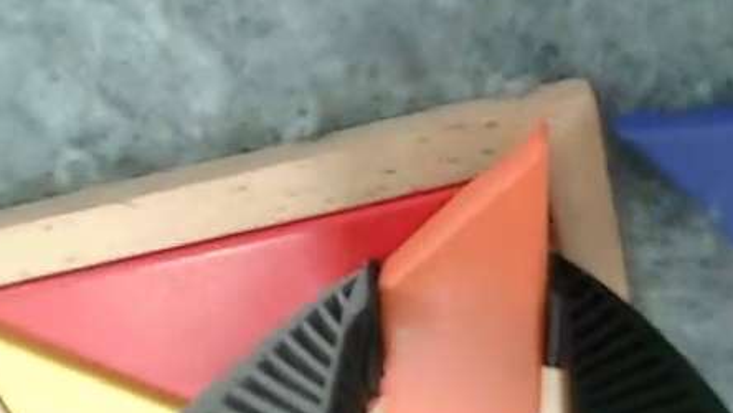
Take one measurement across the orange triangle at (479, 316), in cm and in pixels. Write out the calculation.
Real size ≈ 2.5 cm
Edges: (382, 316), (545, 316)
Apparent size = 545 − 382 = 163 px
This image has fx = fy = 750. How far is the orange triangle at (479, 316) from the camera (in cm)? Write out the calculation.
Distance from the camera = focal length × real size ÷ apparent size = 750 × 2.5 ÷ 163 = 11.5 cm
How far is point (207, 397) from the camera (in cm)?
9.3
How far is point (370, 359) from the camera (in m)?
0.108
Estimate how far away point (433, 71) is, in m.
0.105
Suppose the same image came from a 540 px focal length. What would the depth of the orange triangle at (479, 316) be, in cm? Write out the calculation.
Distance from the camera = focal length × real size ÷ apparent size = 540 × 2.5 ÷ 163 = 8.3 cm
